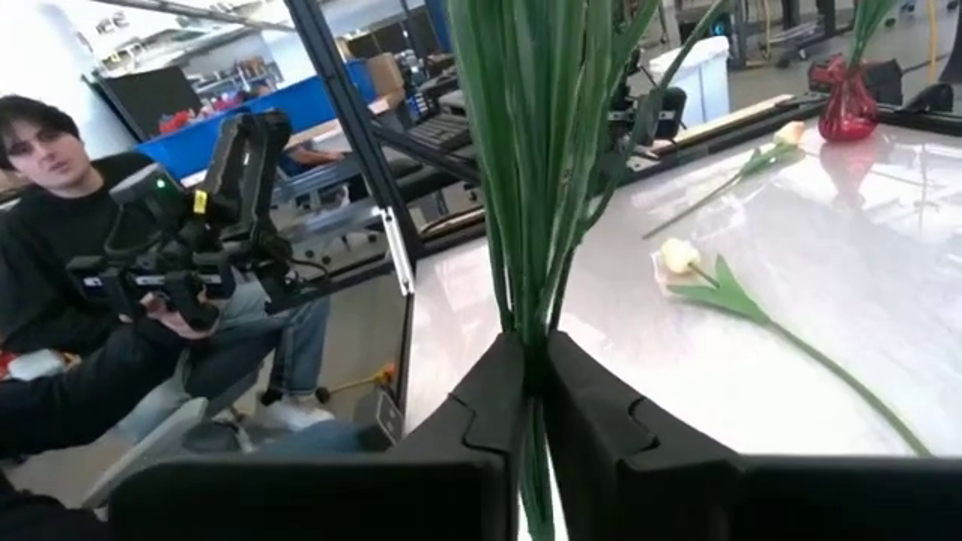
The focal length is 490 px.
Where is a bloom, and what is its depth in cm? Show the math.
Pixel: (680, 254)
Endpoints: (665, 242), (690, 268)
Apparent size = sqrt((690 - 665)^2 + (268 - 242)^2) = 36 px
True size ≈ 4.0 cm
Depth = focal length * true size / apparent size = 490 * 4.0 / 36 = 54.4 cm
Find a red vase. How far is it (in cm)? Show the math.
Pixel: (850, 114)
Endpoints: (844, 139), (858, 67)
Apparent size = sqrt((858 - 844)^2 + (139 - 67)^2) = 73 px
True size ≈ 9.5 cm
Depth = focal length * true size / apparent size = 490 * 9.5 / 73 = 63.8 cm
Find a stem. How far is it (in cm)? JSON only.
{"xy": [863, 391], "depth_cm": 34.7}
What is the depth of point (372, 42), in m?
3.478
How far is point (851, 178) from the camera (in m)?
0.600
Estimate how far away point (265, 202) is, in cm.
80.9
